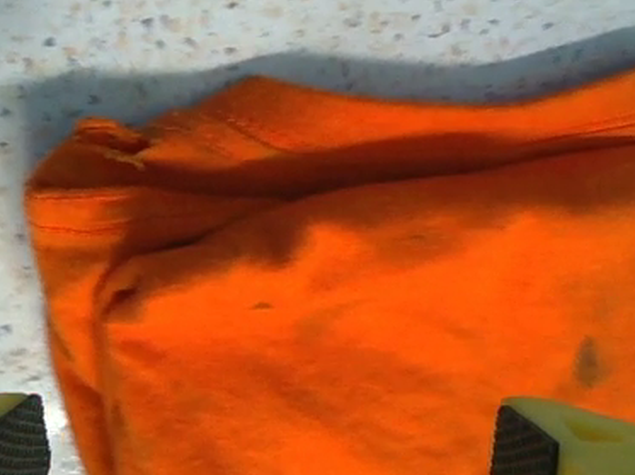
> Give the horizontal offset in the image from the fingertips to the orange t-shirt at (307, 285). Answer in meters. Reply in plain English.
Just about 0.009 m right.
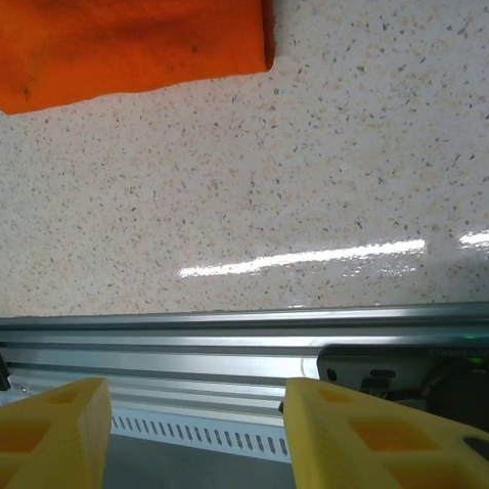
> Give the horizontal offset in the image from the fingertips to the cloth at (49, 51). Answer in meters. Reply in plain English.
Just about 0.110 m left.
